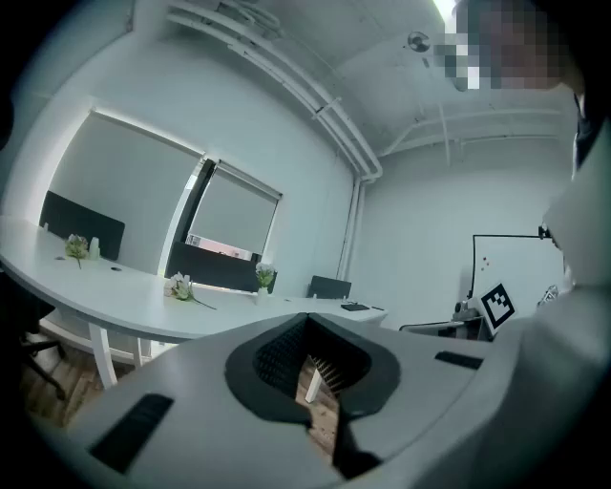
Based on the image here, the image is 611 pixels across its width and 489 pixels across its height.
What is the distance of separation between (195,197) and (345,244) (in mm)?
1869

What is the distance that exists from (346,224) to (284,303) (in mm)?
1493

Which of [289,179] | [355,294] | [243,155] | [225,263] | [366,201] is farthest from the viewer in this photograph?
[366,201]

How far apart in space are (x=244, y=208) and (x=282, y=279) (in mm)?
763

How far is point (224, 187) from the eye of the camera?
44.65 inches

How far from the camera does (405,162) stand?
1.964 meters

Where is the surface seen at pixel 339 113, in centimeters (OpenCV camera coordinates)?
(38.3, -147.0, 126.6)

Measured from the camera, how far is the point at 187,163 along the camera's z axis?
2.836 ft

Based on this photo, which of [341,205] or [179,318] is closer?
[179,318]

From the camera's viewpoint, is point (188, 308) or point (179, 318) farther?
point (188, 308)

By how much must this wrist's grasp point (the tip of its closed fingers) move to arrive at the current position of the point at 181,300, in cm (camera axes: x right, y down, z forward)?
(-58.9, 21.3, 42.2)

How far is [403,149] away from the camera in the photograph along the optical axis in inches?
77.73

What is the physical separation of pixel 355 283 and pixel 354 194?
1.402 m

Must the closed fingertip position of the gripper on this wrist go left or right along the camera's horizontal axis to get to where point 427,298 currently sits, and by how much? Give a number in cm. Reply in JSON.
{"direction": "right", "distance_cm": 145.6}

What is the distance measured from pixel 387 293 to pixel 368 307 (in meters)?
0.348

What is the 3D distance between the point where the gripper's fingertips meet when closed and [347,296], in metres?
2.061

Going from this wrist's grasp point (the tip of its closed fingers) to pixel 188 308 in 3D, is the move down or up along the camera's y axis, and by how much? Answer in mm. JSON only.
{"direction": "down", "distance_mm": 225}

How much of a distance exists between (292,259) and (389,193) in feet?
6.140

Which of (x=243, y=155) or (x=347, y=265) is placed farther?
(x=347, y=265)

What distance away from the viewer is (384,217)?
2.023 m

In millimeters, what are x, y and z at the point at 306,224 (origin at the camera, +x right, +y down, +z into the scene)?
(19, -211, 1575)

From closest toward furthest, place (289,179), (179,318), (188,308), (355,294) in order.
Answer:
(179,318) < (188,308) < (289,179) < (355,294)

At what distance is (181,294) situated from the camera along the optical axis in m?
0.530

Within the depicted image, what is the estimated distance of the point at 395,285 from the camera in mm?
1670

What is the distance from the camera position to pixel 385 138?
2.063 metres

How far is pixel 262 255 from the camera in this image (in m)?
1.421

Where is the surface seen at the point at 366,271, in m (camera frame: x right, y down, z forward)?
(0.888, 0.405, 1.992)
